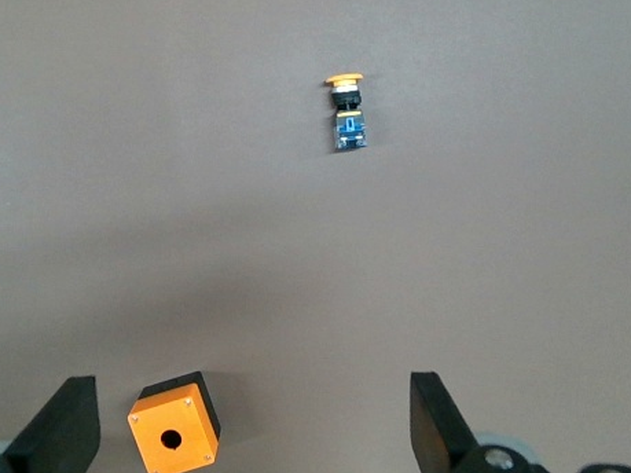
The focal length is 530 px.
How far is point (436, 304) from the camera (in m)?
0.60
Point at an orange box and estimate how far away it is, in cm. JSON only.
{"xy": [175, 426], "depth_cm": 55.2}
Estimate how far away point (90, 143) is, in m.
0.58
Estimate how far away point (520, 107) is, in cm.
58.0
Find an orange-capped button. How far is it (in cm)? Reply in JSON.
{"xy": [345, 113], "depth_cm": 54.7}
